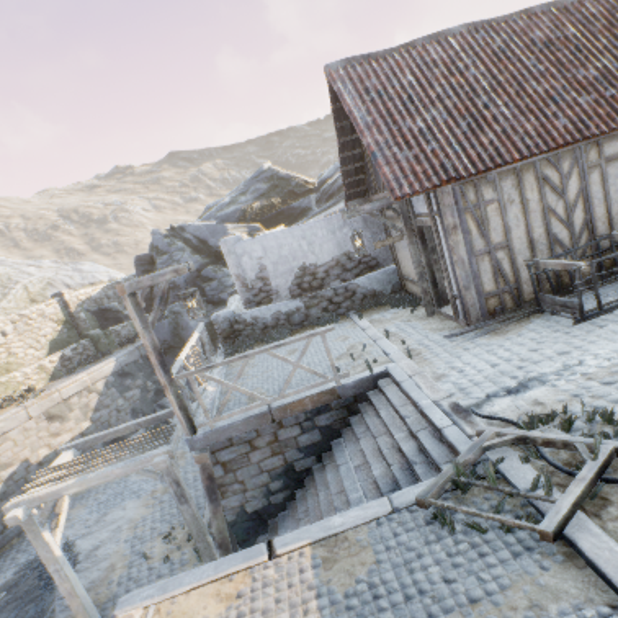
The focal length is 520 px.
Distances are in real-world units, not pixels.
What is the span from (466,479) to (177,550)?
971cm

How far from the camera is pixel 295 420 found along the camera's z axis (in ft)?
33.2

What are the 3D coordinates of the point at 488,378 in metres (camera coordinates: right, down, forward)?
(2.84, 1.11, 7.90)

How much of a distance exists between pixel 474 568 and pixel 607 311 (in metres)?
6.52

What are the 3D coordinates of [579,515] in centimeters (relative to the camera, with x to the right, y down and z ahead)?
(238, 181, 415)

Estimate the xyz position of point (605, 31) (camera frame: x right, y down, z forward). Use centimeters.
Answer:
(670, -614, 1187)

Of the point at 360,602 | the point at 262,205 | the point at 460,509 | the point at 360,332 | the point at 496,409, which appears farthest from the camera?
the point at 262,205

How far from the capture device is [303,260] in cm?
1674

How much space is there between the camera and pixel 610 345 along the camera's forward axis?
296 inches

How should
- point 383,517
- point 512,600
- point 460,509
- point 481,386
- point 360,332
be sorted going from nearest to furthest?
1. point 512,600
2. point 460,509
3. point 383,517
4. point 481,386
5. point 360,332

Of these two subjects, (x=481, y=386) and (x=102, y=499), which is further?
(x=102, y=499)

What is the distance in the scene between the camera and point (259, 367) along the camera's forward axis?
13.5 m

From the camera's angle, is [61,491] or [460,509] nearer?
[460,509]

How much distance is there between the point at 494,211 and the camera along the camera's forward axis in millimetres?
10320

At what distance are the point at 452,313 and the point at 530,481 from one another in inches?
287

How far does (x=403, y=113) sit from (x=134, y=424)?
368 inches

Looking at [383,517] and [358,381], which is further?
[358,381]

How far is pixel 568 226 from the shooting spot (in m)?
10.4

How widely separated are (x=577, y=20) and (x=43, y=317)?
73.2 ft

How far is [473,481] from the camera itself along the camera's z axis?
199 inches

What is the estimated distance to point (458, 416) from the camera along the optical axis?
6.84 metres

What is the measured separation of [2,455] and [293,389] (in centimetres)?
1211

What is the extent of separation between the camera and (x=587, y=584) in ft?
11.6
